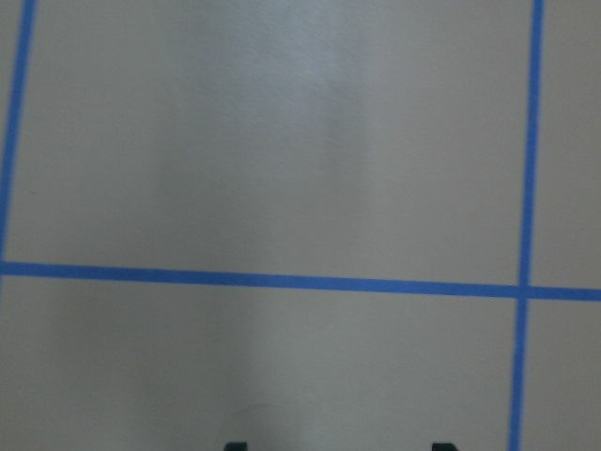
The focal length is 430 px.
3D distance between the spot at pixel (362, 82) and the spot at pixel (423, 93) - 2.0 inches
distance from camera to the spot at pixel (583, 144) - 13.8 inches
camera-to-spot at pixel (326, 396) distance - 13.0 inches
depth of the spot at pixel (439, 71) - 13.6 inches
